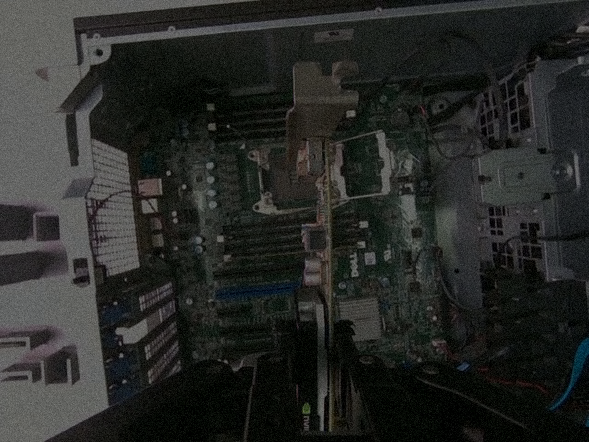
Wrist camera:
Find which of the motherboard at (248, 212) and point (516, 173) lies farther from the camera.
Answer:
The motherboard at (248, 212)
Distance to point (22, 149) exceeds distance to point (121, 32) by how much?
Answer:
16.7cm
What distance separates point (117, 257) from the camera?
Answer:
30.7cm
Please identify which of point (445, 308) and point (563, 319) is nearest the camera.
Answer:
Point (563, 319)
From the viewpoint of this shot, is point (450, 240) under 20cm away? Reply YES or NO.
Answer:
NO
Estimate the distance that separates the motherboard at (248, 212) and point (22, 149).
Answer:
26.9cm
